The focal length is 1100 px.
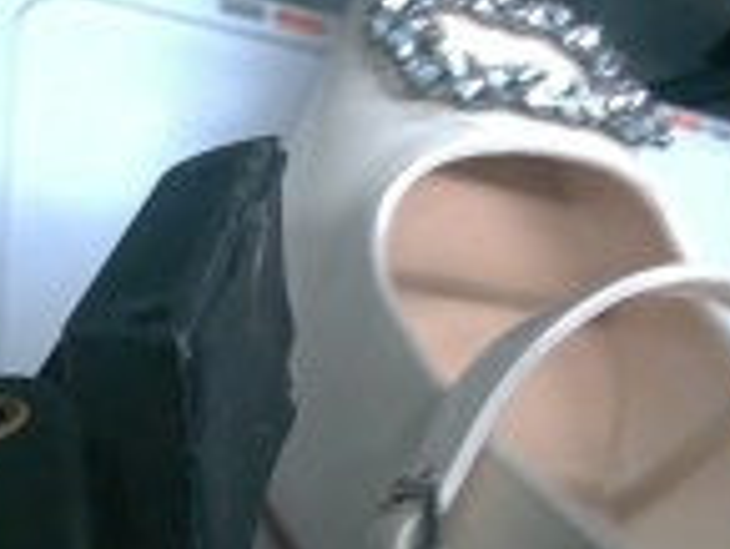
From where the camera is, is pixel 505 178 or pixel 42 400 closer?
pixel 42 400

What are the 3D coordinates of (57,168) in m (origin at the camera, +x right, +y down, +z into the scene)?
(-0.051, -0.018, 0.184)

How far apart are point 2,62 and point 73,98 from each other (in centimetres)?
1.3

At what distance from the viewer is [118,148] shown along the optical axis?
193mm

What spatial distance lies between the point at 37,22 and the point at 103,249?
1.86 inches

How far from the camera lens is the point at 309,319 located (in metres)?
0.163

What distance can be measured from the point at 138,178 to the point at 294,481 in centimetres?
6.3

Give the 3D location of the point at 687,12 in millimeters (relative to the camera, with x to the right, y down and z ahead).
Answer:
(540, -438, 1777)

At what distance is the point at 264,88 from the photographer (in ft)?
0.711

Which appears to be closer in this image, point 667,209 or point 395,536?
point 395,536

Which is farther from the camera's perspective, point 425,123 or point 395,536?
point 425,123

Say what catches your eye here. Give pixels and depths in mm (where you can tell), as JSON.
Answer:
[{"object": "cream slingback shoe", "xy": [541, 425]}, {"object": "grey stand", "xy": [88, 98], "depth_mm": 195}]

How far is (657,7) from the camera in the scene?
1.737m

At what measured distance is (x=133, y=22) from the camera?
0.209 m

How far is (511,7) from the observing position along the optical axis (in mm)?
200

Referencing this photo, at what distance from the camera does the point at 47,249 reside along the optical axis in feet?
0.576

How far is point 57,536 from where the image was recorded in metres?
0.060

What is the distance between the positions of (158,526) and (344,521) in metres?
0.075
